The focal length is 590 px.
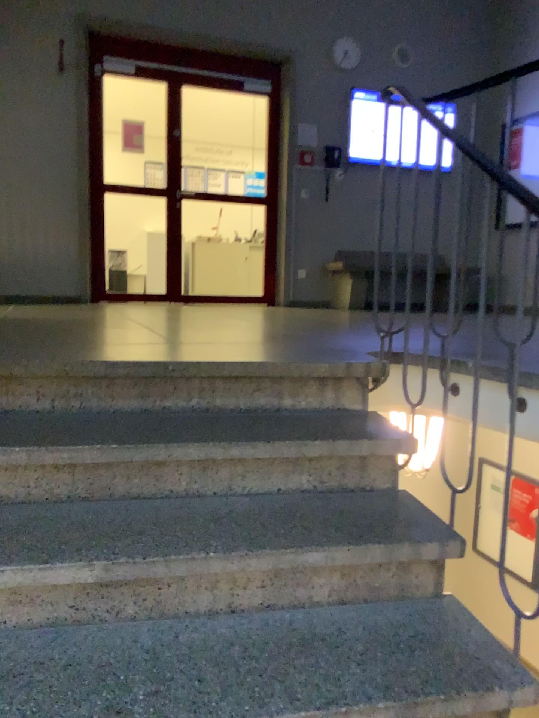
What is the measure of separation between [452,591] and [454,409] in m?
0.61

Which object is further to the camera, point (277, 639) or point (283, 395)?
point (283, 395)

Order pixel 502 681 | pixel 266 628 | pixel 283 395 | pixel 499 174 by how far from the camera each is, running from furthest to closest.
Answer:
1. pixel 283 395
2. pixel 499 174
3. pixel 266 628
4. pixel 502 681

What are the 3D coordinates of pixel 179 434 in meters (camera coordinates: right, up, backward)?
(-0.25, -0.23, -1.64)

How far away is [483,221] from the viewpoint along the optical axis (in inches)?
55.2

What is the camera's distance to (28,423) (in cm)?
162

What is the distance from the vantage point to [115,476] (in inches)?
62.6

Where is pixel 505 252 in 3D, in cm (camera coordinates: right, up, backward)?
(56, 23, -138)

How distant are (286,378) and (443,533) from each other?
27.2 inches

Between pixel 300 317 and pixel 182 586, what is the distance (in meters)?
2.18

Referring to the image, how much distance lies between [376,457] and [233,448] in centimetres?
41

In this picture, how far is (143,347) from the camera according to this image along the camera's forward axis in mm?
2057

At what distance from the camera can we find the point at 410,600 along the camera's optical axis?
1442mm

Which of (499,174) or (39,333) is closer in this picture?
(499,174)

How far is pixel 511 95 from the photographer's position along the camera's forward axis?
1812mm

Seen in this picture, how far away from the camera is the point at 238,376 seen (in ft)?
6.18

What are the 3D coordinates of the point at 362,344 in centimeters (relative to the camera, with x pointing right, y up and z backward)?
(36, 2, -225)

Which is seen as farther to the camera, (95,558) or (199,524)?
(199,524)

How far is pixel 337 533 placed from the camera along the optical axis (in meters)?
1.43

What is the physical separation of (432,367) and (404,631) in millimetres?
881

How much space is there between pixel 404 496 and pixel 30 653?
100 cm

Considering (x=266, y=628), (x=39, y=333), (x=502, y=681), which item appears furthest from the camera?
(x=39, y=333)

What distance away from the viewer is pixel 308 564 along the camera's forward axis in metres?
1.36
